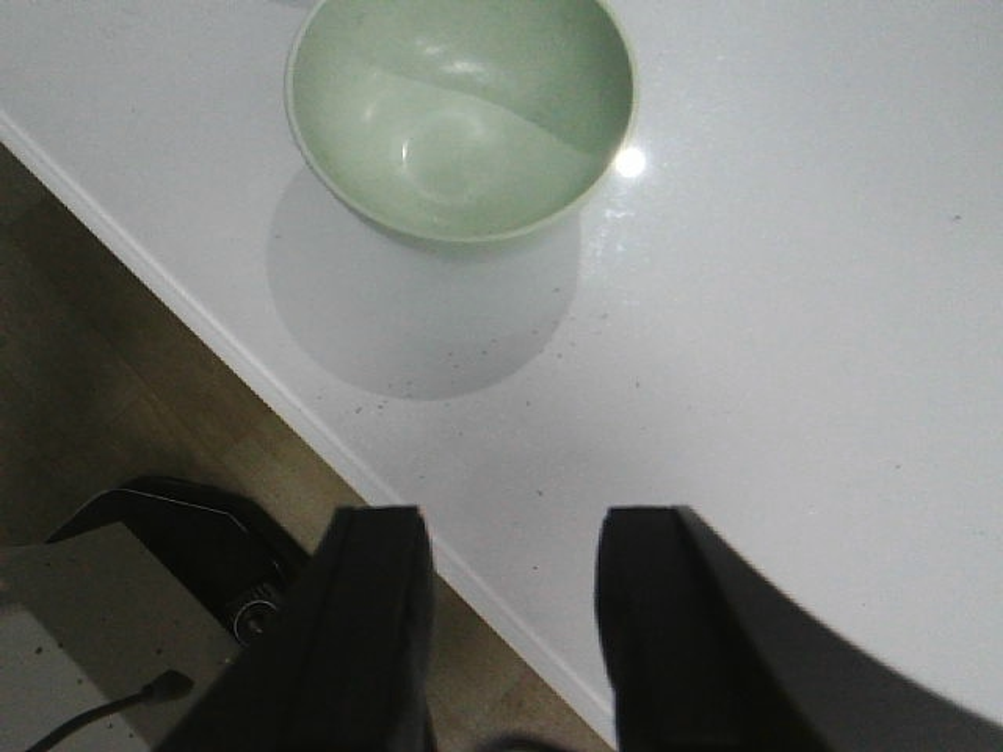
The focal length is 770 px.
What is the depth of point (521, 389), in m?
0.325
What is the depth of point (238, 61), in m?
0.365
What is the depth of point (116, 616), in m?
0.724
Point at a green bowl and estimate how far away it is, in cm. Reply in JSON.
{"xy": [458, 118], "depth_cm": 34.5}
